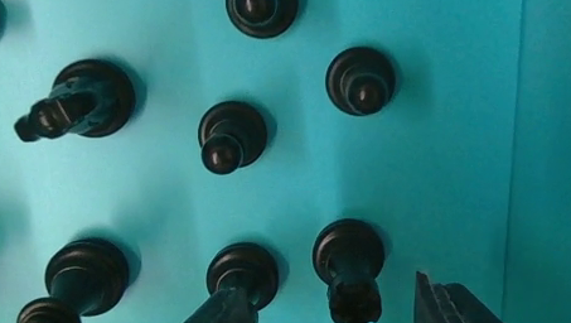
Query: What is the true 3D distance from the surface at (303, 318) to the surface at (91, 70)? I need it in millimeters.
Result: roughly 79 millimeters
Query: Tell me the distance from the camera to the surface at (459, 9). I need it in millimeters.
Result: roughly 118 millimeters
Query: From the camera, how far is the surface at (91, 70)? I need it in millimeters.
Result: roughly 122 millimeters
